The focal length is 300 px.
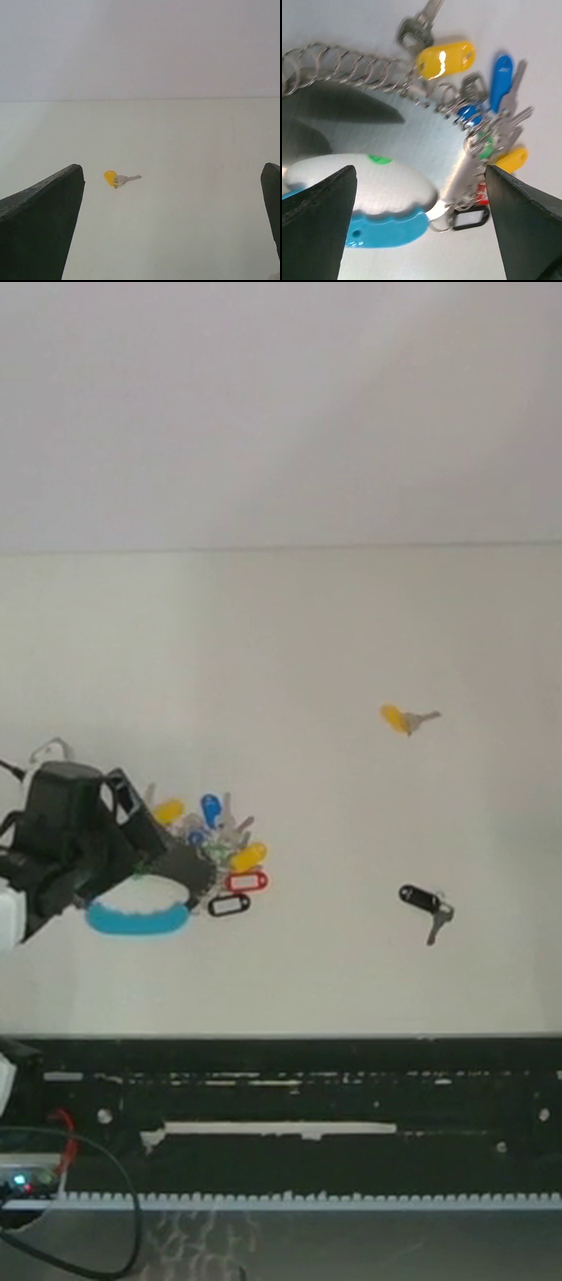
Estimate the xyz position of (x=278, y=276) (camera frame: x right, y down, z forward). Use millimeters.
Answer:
(183, 181, 375)

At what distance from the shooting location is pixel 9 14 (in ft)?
2.42

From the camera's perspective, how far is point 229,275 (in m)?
0.39

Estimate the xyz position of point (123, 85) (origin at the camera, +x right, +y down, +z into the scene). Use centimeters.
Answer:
(-4.1, -14.3, 78.9)

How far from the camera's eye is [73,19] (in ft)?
2.33

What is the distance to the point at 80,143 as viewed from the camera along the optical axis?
0.69 metres

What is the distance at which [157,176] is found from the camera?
562 millimetres

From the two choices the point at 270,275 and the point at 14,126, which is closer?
the point at 270,275

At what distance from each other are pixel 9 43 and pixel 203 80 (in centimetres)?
49.6

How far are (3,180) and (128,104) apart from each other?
1.106ft

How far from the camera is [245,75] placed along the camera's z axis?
698 millimetres

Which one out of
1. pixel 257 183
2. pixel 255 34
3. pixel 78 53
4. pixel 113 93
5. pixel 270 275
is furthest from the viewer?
pixel 113 93

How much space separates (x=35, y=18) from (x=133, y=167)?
43.6 cm

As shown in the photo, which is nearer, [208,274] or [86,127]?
[208,274]

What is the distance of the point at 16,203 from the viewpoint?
0.321 feet

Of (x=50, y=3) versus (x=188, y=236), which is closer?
(x=188, y=236)

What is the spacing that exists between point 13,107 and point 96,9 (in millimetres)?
375

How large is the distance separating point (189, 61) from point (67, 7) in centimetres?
30.6

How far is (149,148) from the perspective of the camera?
2.071 feet

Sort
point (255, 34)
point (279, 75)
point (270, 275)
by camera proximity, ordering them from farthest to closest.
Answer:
point (279, 75), point (255, 34), point (270, 275)

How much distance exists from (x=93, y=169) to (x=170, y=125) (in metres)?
0.20

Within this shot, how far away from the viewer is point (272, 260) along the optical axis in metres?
0.39

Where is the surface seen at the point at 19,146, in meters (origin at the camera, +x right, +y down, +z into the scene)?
(-0.272, 0.014, 0.716)
